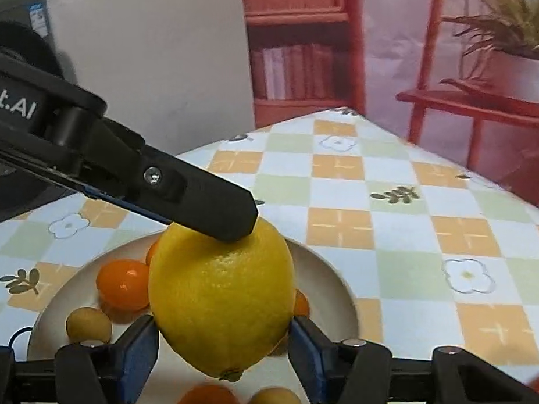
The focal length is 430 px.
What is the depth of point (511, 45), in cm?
60.3
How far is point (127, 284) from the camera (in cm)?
26.9
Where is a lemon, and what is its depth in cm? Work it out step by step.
Position in the image: (221, 300)
Edges: (151, 306), (295, 295)
Size in pixels = √((295 - 151)² + (306 - 295)²) = 144 px
Physical size ≈ 4.5 cm
Distance from the camera = focal length · physical size / size in pixels = 430 · 4.5 / 144 = 13.4 cm
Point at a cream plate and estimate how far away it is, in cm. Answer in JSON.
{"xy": [172, 376], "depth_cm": 23.7}
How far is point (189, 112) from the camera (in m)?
1.184
